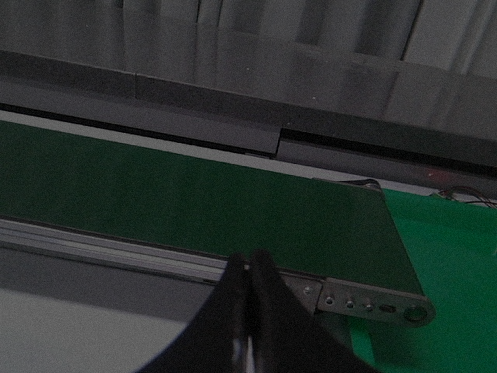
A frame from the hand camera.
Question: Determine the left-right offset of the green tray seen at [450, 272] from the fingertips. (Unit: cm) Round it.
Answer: 22 to the right

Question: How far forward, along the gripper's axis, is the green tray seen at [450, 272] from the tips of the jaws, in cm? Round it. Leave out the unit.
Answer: 26

